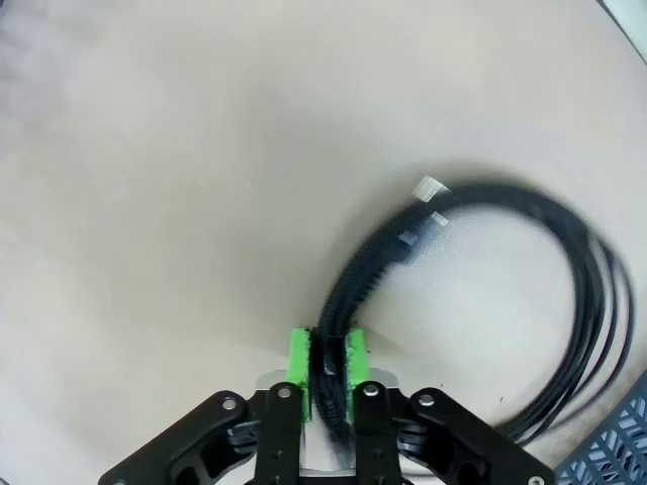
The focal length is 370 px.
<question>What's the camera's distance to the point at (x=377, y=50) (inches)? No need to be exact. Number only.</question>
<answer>5</answer>
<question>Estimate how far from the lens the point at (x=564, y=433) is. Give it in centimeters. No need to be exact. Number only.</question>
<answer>20</answer>
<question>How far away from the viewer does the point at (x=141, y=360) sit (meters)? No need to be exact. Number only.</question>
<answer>0.17</answer>
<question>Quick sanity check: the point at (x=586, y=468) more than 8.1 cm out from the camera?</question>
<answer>yes</answer>
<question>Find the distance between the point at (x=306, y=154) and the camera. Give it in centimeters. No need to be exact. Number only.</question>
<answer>14</answer>
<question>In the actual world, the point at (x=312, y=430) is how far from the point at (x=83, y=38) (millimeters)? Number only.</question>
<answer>218</answer>
